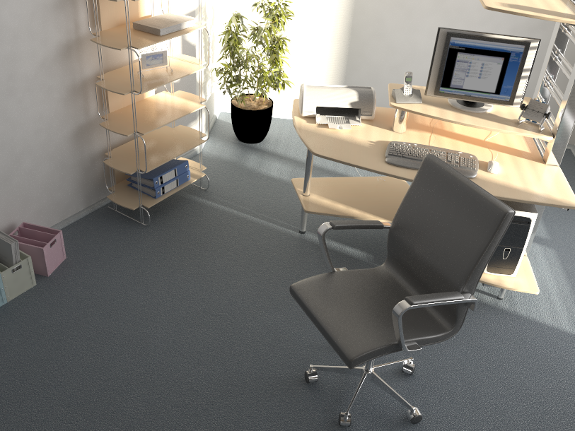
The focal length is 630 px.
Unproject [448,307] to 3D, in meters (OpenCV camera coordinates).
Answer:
(0.65, 0.37, 2.56)

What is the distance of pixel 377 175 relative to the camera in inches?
183

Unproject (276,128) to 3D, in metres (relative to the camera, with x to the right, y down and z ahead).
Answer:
(-0.09, -0.73, 5.22)

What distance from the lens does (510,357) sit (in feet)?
10.4

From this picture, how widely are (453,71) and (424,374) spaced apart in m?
1.61

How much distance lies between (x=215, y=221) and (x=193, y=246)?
1.00ft

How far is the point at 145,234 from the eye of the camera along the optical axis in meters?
3.83

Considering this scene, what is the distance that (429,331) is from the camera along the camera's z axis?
255cm

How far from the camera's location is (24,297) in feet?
10.7

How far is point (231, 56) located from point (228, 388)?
8.54ft

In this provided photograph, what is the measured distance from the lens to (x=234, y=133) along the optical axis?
509 centimetres

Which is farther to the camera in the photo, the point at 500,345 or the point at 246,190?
the point at 246,190

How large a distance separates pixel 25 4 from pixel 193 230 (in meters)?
1.57

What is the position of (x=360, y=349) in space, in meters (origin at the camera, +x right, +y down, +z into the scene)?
(0.28, 0.51, 2.37)

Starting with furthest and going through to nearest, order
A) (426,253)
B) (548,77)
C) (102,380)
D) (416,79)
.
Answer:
(416,79)
(548,77)
(102,380)
(426,253)

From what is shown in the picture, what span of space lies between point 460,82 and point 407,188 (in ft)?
2.56

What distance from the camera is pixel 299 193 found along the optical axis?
382 centimetres

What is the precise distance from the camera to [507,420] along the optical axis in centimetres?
283

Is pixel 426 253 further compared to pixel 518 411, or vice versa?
pixel 518 411

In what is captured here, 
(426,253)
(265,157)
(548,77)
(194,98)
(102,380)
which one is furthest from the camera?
(265,157)

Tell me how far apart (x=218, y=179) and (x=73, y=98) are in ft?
3.99

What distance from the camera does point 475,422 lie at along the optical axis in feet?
9.22

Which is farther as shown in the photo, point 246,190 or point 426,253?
point 246,190
